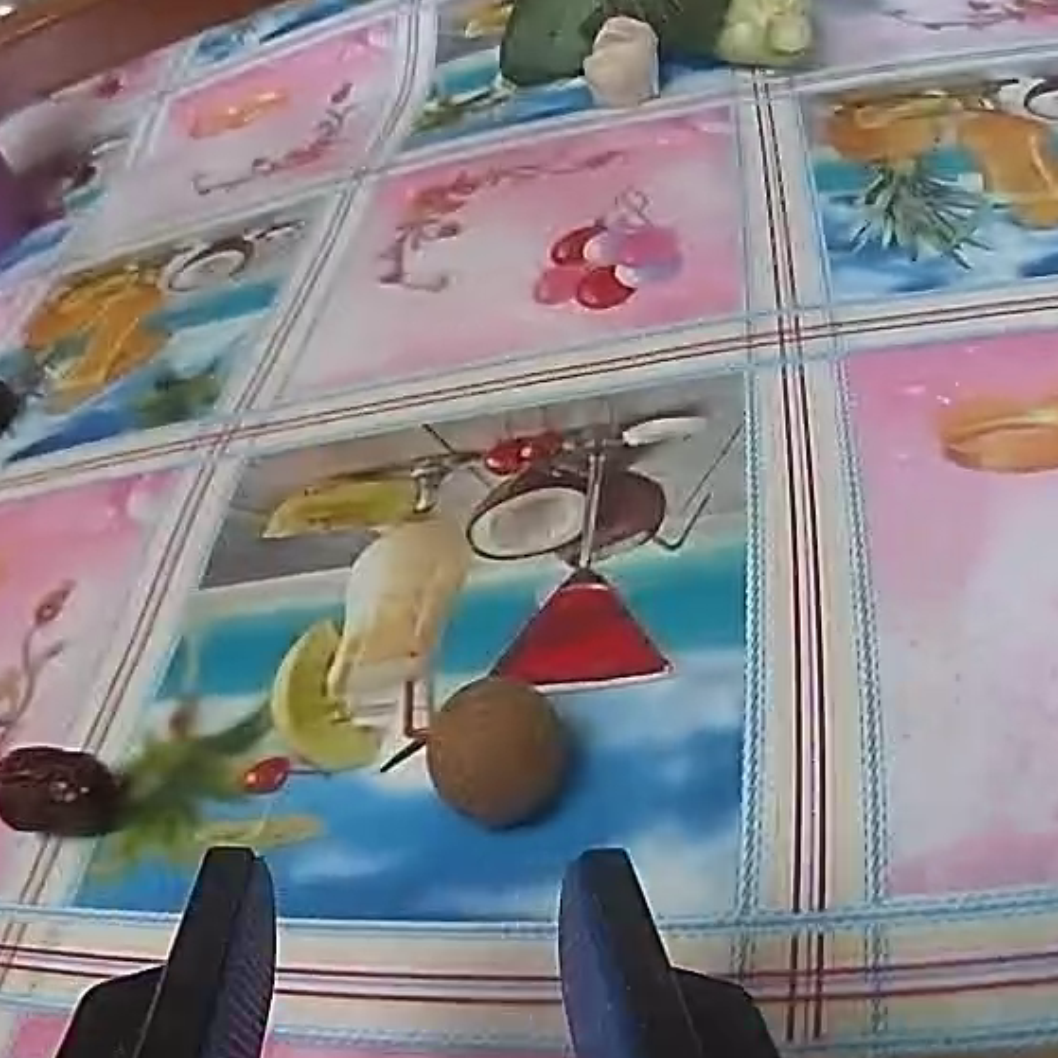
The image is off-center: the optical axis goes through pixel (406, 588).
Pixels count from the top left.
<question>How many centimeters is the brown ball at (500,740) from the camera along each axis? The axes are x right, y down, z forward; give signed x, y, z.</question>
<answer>(1.5, 2.4, 17.6)</answer>
